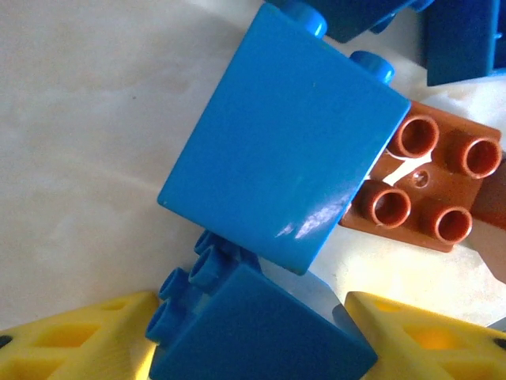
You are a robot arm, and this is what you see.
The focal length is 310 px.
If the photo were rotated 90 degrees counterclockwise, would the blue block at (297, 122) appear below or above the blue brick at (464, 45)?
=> Below.
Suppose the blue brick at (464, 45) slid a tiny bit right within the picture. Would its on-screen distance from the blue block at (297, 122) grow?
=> Yes.
